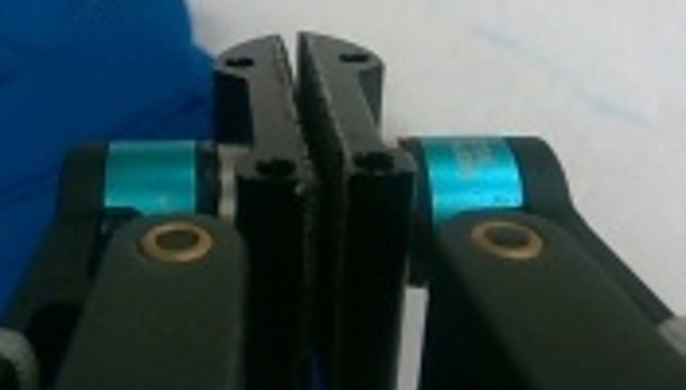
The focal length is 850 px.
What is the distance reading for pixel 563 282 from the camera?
0.070m

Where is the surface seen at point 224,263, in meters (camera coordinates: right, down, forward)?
(-0.010, 0.005, 0.068)

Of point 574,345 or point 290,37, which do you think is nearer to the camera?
point 574,345

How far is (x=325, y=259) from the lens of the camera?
0.089 m

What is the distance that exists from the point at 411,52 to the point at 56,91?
0.176 feet

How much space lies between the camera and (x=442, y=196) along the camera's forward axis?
8.5 centimetres

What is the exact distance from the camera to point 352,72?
0.097 meters

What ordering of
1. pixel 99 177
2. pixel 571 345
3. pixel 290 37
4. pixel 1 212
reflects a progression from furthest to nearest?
pixel 290 37 > pixel 1 212 > pixel 99 177 > pixel 571 345

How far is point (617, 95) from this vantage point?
0.432 feet

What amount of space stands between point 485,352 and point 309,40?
2.07 inches

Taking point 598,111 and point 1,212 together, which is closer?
point 1,212

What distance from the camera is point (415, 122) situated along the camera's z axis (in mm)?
127

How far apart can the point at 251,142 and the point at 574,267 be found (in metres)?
0.034

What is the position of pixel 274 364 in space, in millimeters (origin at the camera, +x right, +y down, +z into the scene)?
(-7, 17, 86)

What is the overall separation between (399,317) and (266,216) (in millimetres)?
17

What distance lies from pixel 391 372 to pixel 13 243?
0.052 metres

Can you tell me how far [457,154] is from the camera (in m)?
0.089

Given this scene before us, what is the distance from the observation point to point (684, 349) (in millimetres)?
70

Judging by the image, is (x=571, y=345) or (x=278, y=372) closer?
(x=571, y=345)

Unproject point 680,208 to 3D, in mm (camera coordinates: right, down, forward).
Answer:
(46, 1, 126)

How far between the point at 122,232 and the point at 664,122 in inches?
3.52

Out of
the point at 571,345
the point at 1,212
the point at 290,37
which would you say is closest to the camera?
the point at 571,345

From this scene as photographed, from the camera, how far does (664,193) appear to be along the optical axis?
0.127 m
